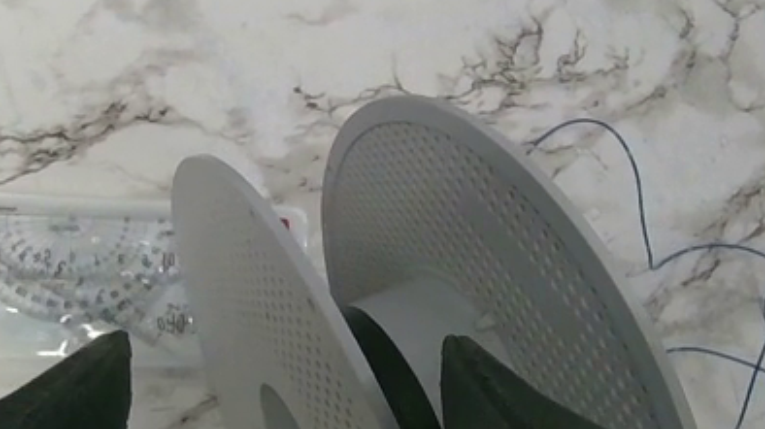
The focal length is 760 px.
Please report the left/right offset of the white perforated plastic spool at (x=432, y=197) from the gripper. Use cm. right: 4.0 centimetres
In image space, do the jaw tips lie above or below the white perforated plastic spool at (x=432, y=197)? below
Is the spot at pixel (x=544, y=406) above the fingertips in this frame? no
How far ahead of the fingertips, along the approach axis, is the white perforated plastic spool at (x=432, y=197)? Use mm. 76 millimetres
